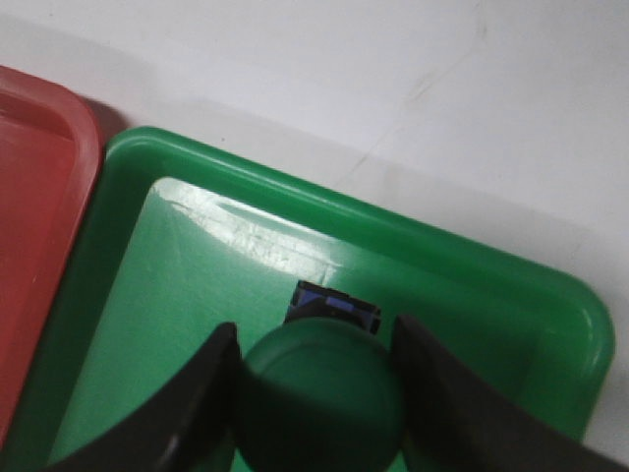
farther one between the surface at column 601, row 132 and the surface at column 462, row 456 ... the surface at column 601, row 132
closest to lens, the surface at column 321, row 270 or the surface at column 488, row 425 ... the surface at column 488, row 425
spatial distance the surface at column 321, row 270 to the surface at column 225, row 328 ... 140 mm
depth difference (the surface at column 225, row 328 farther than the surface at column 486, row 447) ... 45 mm
